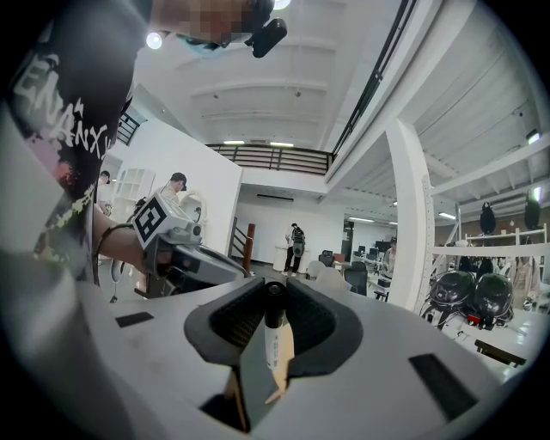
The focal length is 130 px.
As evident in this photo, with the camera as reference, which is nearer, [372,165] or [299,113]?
[372,165]

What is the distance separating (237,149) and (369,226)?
20.273ft

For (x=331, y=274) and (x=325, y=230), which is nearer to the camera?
(x=331, y=274)

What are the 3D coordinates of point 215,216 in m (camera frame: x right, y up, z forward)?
(-0.909, 0.020, 1.840)

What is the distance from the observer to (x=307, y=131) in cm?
524.5

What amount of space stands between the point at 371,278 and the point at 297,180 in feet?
9.541

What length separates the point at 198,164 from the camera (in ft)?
6.244

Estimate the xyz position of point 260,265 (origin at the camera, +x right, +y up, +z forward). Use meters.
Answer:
(-0.506, -1.598, 4.180)

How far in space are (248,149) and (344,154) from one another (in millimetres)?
2899

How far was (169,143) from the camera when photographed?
1931 millimetres

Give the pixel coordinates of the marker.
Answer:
(272, 335)

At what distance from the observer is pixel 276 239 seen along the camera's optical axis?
4304 mm

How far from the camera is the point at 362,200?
143.56 inches

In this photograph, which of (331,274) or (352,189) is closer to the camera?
(331,274)

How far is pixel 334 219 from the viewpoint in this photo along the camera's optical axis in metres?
4.315

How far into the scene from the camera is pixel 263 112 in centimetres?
457.7

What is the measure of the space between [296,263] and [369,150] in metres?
3.297

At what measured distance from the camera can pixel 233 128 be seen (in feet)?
18.801
